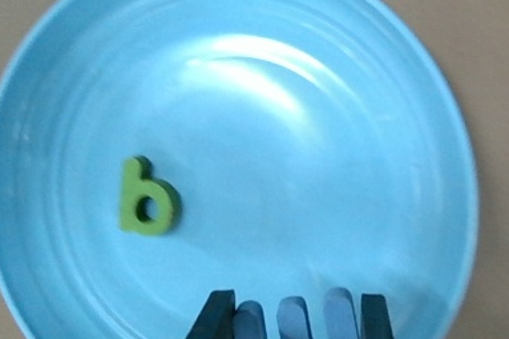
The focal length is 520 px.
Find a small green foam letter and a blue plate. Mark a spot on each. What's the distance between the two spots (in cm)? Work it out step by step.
Small green foam letter: pixel (152, 205), depth ≈ 22.2 cm
Blue plate: pixel (278, 96), depth ≈ 21.3 cm
Gap in the image plane ≈ 7.2 cm
Depth gap = 22.2 − 21.3 = 0.9 cm
Straight-line distance = √(gap in the image plane² + depth gap²) = √(7.2² + 0.9²) = 7.3 cm
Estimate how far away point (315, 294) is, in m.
0.215
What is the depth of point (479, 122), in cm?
20.8
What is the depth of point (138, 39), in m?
0.213
